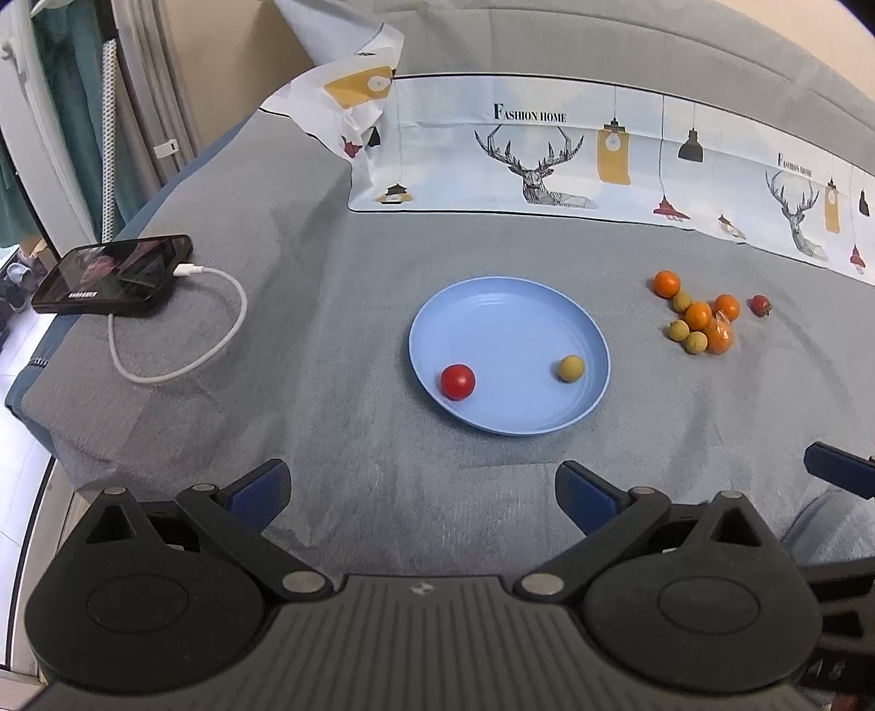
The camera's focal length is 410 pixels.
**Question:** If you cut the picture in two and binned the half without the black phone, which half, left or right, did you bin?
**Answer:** Right

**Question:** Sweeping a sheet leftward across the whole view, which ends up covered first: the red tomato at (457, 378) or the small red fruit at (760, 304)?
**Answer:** The small red fruit

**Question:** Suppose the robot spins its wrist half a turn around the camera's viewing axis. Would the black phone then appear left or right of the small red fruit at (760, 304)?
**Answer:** Right

